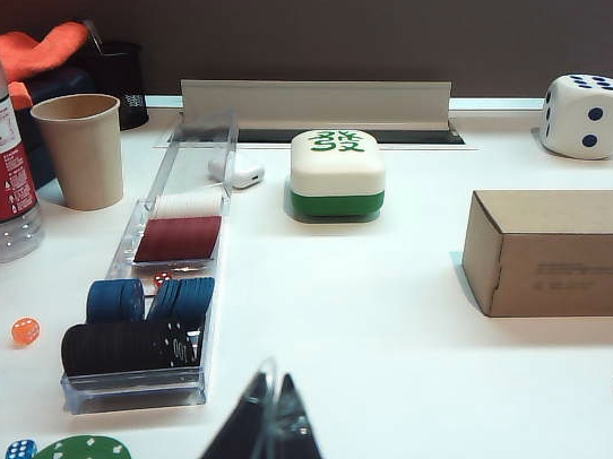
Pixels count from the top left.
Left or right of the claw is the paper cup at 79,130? left
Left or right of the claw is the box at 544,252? right
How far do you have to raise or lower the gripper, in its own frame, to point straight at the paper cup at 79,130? down 0.091 m
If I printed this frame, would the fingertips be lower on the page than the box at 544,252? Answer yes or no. yes
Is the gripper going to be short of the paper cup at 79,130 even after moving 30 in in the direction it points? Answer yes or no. no
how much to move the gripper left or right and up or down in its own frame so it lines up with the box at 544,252 right 0.153 m, down 0.121 m
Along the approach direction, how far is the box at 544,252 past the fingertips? about 0.212 m
